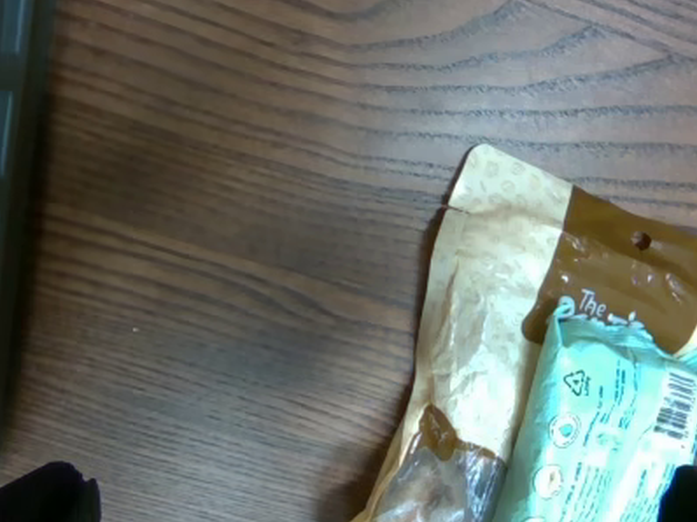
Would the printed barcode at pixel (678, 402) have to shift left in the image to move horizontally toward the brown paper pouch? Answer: yes
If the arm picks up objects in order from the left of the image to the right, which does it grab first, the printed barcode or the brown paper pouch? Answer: the brown paper pouch
